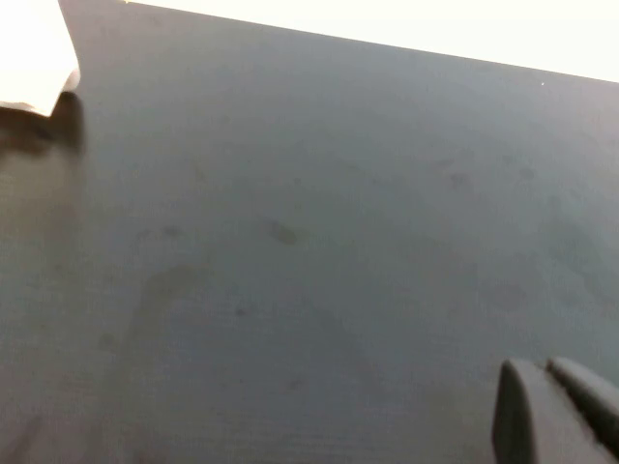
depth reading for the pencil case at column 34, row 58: 367 millimeters
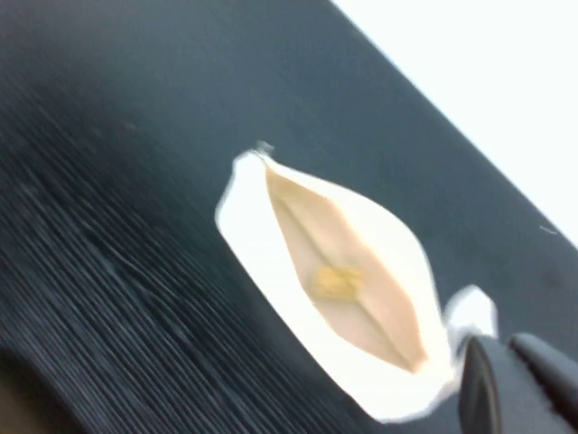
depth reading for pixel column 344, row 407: 411 millimeters
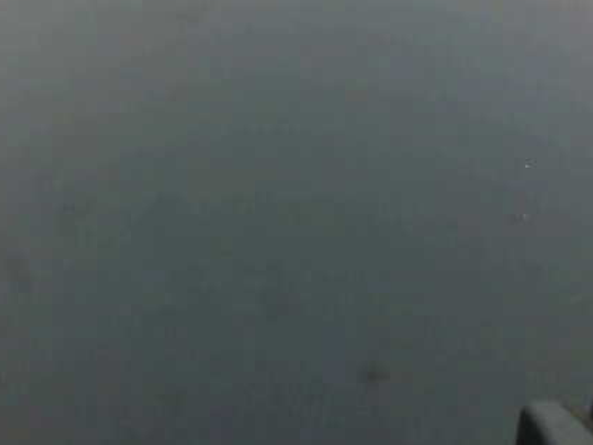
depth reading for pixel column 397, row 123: 455 millimeters
